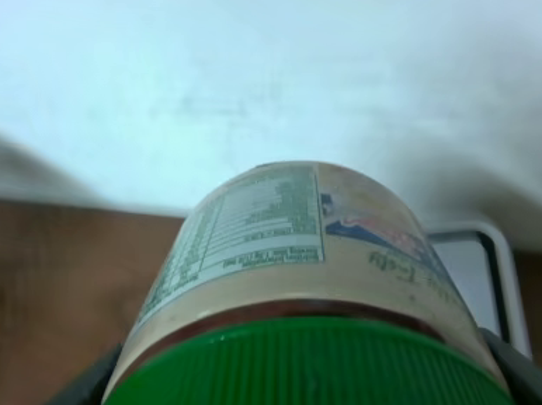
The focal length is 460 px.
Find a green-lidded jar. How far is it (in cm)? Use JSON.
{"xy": [291, 390], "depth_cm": 5.1}
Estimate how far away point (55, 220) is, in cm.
50.4
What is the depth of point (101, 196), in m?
0.478
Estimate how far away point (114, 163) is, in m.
0.411
